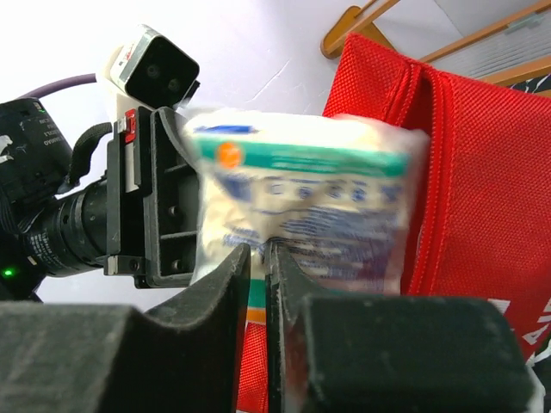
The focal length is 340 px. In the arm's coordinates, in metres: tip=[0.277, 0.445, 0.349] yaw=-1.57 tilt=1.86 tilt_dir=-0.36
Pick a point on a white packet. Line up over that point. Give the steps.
White packet: pixel (301, 198)
Where the gripper would land: (257, 247)
Offset right in the image ≈ 0.033 m
Offset up in the image ≈ -0.014 m (as if seen from straight overhead; perspective puts the point's pixel above the landing spot)
Image right, in the arm's axes = (cos(yaw), sin(yaw)) = (cos(-1.57), sin(-1.57)) = (0.001, -1.000)
Image up, in the arm's axes = (-sin(yaw), cos(yaw)) = (1.000, 0.001)
Move = offset right * image right + offset up * image up = 0.033 * (0.001, -1.000) + (-0.014) * (1.000, 0.001) = (-0.014, -0.033) m
Goal = tip + move = (0.277, 0.445) + (-0.014, -0.033) = (0.263, 0.412) m
Length of the move = sqrt((-0.014)^2 + (-0.033)^2) = 0.036 m
Lined up already (within 0.02 m)? 0.036 >= 0.02, so no
